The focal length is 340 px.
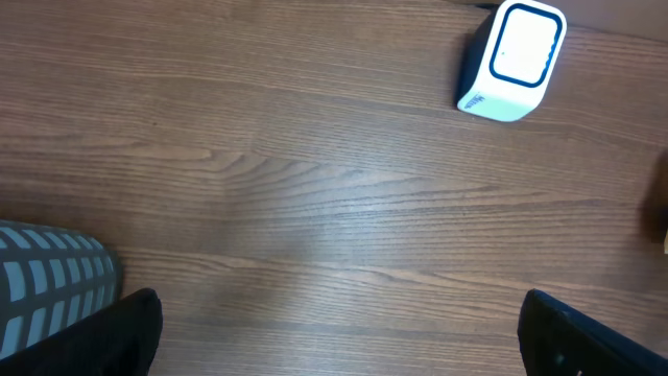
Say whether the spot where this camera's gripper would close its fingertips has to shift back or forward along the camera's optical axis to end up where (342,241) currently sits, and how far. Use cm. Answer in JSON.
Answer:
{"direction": "forward", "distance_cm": 32.6}

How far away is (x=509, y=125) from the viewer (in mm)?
468

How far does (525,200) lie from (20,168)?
0.626 meters

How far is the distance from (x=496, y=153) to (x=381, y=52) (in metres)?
0.207

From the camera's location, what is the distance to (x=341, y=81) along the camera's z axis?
444mm

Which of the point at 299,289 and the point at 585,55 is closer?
the point at 299,289

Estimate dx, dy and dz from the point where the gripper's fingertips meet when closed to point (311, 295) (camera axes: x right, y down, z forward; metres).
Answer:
(-0.028, 0.094, 0.315)

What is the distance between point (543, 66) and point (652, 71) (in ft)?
0.844

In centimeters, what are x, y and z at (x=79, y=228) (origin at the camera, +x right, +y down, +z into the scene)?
(-29.4, 4.4, 38.5)

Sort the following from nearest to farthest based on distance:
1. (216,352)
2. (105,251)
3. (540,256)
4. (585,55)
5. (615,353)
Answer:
(615,353) < (105,251) < (216,352) < (540,256) < (585,55)

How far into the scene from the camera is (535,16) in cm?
38.8

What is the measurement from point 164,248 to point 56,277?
0.472ft

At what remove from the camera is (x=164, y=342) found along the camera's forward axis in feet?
1.261

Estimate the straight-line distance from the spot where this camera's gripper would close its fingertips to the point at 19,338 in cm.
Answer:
23.7

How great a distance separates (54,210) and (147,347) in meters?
0.403

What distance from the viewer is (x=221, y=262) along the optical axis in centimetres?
40.1

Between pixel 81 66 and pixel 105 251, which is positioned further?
pixel 81 66

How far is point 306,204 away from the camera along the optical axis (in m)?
0.421

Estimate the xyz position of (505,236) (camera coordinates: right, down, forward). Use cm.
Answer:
(22.7, 6.3, 45.0)

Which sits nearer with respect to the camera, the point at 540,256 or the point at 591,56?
the point at 540,256

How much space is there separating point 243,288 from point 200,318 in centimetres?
5.8

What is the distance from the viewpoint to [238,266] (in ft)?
1.322

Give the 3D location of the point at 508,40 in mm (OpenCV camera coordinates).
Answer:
(202, -175, 393)

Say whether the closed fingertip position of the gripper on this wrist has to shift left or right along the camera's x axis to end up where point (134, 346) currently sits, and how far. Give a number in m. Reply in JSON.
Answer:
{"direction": "left", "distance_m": 0.048}

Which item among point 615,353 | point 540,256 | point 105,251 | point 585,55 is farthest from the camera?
point 585,55

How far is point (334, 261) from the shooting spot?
418 mm

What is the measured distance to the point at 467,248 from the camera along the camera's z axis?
1.449 feet
